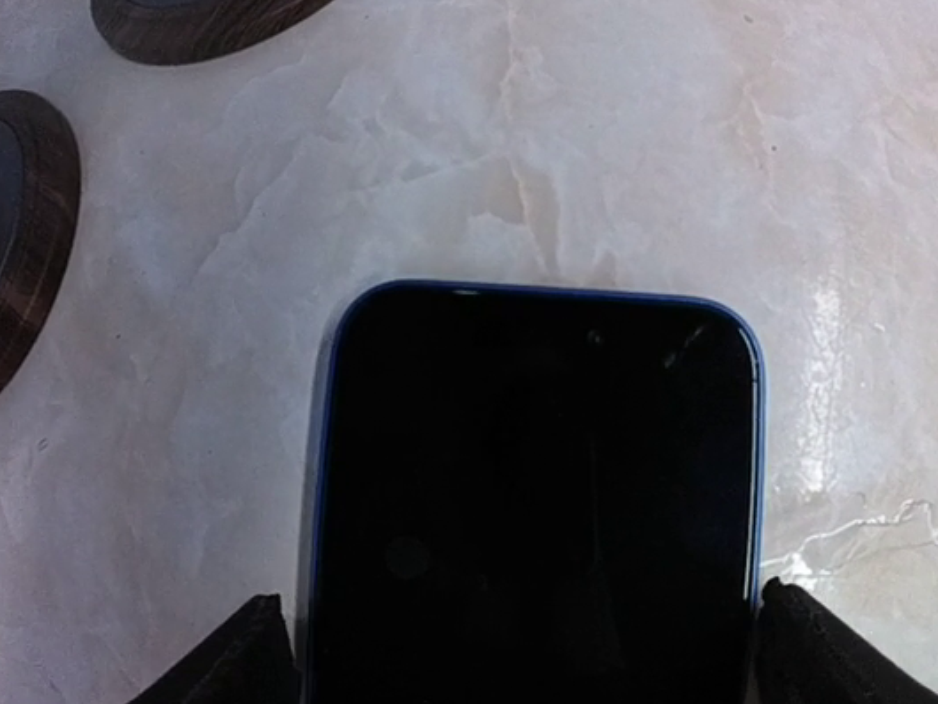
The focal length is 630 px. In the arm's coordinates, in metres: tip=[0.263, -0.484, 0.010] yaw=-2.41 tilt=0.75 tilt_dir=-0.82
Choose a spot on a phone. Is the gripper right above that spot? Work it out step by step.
Phone: at (538, 522)
Where the gripper would land: (525, 630)
Offset right in the image ≈ 0.003 m
Offset up in the image ≈ 0.018 m
Image right, in the arm's axes = (cos(yaw), sin(yaw)) = (cos(-2.41), sin(-2.41)) = (-0.744, -0.668)
Image up, in the arm's axes = (-sin(yaw), cos(yaw)) = (0.668, -0.744)
Move = offset right · image right + offset up · image up = 0.003 · (-0.744, -0.668) + 0.018 · (0.668, -0.744) = (0.010, -0.015) m
Target = tip + move = (0.263, -0.484) + (0.010, -0.015) = (0.273, -0.499) m
Length of the move = √(0.010² + (-0.015)²) = 0.018 m
Lined up (within 0.02 m)? 0.018 < 0.02, so yes
